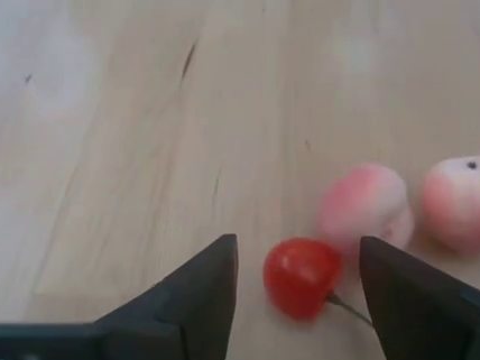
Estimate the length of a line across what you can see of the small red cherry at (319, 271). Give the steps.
True span ≈ 2.5 cm
Edge pixels: (317, 317), (321, 241)
Span in the image = √((321 − 317)² + (317 − 241)²) = 76 px
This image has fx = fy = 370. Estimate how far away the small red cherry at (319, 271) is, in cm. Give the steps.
Distance = focal length × true span ÷ span in the image = 370 × 2.5 ÷ 76 = 12.2 cm
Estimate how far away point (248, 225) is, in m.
0.143
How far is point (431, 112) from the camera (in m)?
0.161
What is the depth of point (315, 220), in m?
0.141
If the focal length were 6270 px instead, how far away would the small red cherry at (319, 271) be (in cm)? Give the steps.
Distance = focal length × true span ÷ span in the image = 6270 × 2.5 ÷ 76 = 206.2 cm
